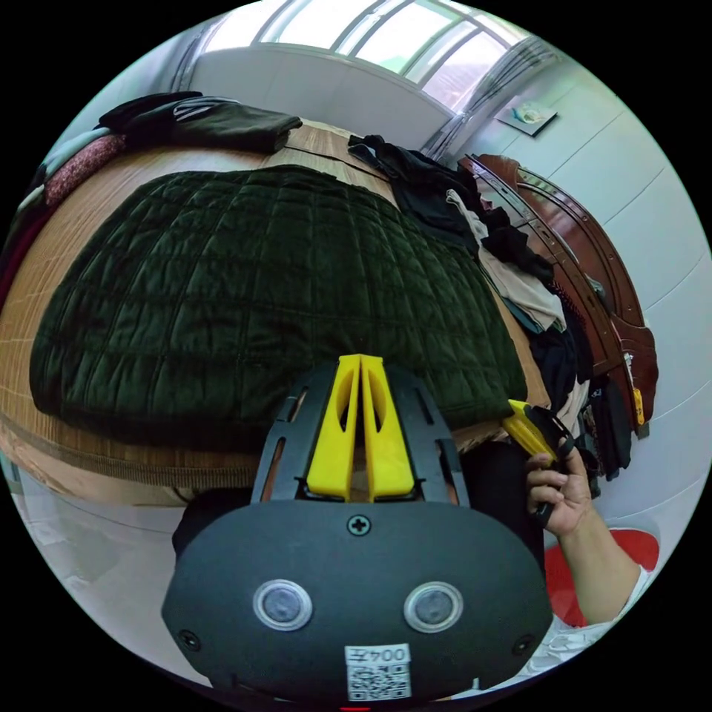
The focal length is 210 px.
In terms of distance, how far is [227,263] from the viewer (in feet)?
0.566

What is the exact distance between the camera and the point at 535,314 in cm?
57.5

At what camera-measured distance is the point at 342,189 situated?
0.320 metres

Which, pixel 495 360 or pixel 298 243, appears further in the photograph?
pixel 495 360

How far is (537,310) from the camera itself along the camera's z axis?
1.876ft

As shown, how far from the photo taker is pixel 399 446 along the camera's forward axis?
7.3 cm

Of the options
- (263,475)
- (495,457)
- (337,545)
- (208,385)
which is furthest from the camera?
(495,457)

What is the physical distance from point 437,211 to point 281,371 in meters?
0.730

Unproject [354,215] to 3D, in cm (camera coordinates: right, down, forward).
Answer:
(-0.7, -24.3, 29.8)

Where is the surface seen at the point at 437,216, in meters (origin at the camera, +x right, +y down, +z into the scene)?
(0.252, -0.459, 0.542)

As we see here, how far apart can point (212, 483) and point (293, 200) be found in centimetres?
37.4

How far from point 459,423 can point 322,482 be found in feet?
0.729

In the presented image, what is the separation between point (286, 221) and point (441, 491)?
1.023 ft

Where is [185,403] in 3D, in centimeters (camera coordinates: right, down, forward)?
(-12.1, 2.9, 11.5)

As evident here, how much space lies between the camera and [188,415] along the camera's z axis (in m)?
0.114

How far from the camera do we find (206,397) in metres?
0.125

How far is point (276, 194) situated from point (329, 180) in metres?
0.134

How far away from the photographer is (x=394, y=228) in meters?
0.348

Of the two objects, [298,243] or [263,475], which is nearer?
[263,475]

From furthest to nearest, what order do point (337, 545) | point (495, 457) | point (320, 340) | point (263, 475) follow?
point (495, 457), point (320, 340), point (263, 475), point (337, 545)

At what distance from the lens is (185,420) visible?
0.370 ft

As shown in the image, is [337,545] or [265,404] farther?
[265,404]

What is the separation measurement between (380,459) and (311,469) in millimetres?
24
